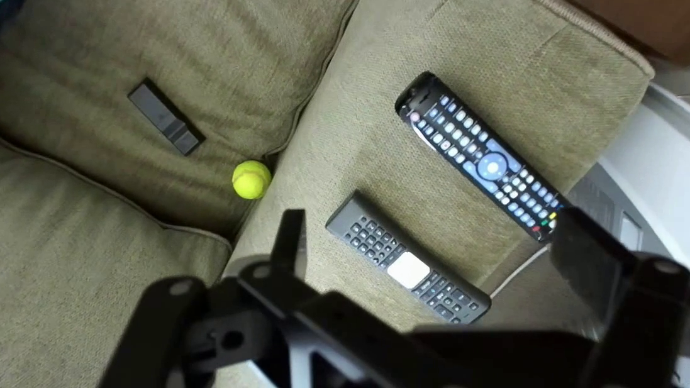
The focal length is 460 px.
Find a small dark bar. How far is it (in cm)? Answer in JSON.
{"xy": [163, 114], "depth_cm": 74.5}
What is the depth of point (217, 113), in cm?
75.8
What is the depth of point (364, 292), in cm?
51.6
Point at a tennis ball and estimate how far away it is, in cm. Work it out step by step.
Position in the image: (252, 180)
Edge pixels: (240, 196), (260, 162)
Size in the image = √((260 − 240)² + (196 − 162)²) = 39 px
Actual size ≈ 6.6 cm
Distance from the camera = focal length × actual size ÷ size in the image = 460 × 6.6 ÷ 39 = 77.8 cm
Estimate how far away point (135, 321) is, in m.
0.096
